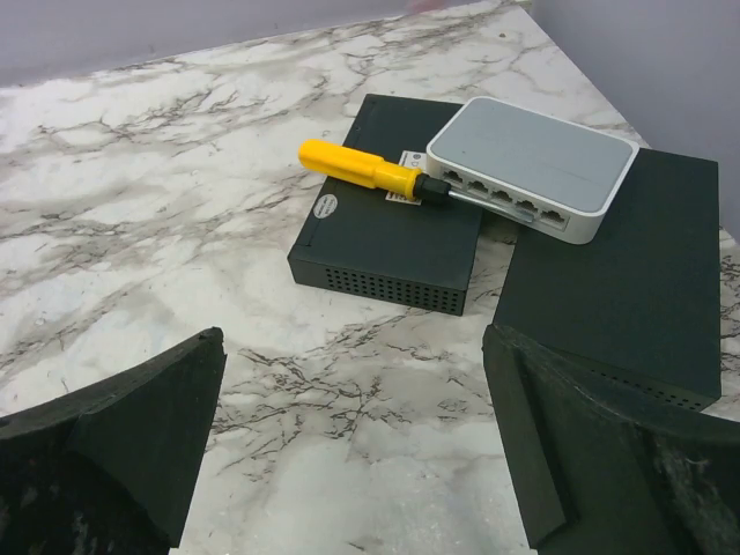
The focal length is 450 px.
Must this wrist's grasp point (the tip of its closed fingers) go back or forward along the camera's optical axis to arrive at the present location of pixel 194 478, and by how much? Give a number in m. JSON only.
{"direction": "back", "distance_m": 0.024}

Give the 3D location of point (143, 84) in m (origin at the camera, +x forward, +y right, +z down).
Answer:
(0.415, -0.213, -0.181)

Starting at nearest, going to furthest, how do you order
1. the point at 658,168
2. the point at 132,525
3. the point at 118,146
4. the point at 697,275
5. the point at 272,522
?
the point at 132,525 < the point at 272,522 < the point at 697,275 < the point at 658,168 < the point at 118,146

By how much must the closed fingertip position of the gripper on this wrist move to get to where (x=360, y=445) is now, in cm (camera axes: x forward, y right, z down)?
(6.5, -0.1, 5.9)

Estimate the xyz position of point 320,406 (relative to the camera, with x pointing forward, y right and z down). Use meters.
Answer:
(0.227, -0.026, 0.063)

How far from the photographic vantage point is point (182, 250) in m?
0.293

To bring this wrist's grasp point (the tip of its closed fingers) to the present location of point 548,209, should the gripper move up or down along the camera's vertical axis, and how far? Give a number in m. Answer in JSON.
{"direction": "up", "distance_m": 0.057}

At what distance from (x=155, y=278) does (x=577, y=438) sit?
0.870 feet

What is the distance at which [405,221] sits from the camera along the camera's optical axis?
0.261 m

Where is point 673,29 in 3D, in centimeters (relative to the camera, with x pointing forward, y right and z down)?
(31.4, 21.0, -17.6)

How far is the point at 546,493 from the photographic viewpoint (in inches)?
3.92

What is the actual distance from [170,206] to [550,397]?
0.974 ft

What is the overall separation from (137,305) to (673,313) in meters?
0.292

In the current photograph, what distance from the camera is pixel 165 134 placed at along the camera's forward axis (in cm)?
36.7

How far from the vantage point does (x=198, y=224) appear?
0.306 metres

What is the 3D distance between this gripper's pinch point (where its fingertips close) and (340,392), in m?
0.090

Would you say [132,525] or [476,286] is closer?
[132,525]

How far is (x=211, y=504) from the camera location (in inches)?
8.00

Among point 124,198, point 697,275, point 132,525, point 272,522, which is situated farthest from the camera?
point 124,198

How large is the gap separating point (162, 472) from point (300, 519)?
11.0 centimetres

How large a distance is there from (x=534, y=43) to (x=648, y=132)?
0.450 ft

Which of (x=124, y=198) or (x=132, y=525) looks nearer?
(x=132, y=525)

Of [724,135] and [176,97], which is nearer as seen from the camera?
[724,135]

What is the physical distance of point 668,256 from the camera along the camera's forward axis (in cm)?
23.5

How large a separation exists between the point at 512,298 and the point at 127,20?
1.449 feet

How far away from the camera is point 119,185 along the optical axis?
1.100 feet

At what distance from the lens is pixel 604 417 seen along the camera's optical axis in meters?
0.075
